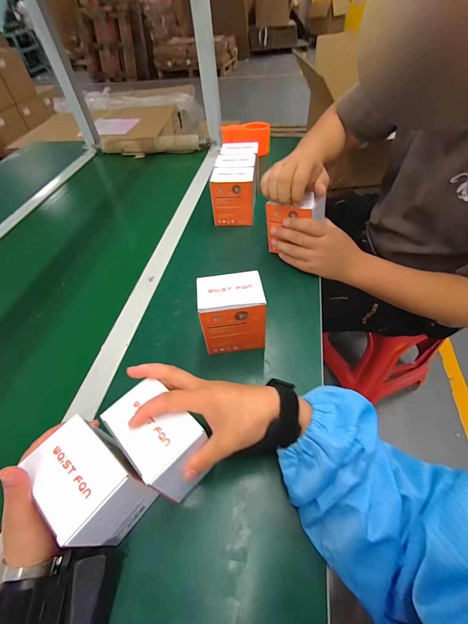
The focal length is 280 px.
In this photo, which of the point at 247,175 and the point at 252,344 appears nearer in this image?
the point at 252,344

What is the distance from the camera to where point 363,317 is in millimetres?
689

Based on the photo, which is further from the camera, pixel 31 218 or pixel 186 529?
pixel 31 218

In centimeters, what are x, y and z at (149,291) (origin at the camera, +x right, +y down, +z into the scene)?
(-15.7, -3.8, 51.9)

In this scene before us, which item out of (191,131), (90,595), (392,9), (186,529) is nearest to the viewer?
(90,595)

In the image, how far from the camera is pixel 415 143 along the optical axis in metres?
0.544

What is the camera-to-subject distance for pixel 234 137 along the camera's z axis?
0.825 meters

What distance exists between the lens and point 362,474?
253 mm

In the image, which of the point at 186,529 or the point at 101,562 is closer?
the point at 101,562

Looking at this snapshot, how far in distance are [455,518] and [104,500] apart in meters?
0.267

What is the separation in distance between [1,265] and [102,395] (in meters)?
0.563

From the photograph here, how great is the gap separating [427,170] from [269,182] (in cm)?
33.0

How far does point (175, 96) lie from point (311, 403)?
87.88 inches

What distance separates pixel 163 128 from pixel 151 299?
137.6 centimetres

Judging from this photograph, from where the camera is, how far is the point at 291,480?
271 mm

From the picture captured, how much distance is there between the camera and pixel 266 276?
53.0cm

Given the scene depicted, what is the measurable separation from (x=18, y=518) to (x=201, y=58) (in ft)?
3.251

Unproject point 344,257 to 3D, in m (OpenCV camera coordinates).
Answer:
(0.192, -0.095, 0.486)

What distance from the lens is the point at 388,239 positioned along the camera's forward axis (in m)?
0.643

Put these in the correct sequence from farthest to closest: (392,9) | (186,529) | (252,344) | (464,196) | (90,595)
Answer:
(392,9)
(464,196)
(252,344)
(186,529)
(90,595)

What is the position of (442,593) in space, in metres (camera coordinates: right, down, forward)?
(0.146, 0.198, 0.197)

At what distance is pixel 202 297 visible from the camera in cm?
35.9

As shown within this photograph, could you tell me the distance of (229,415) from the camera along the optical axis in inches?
10.27
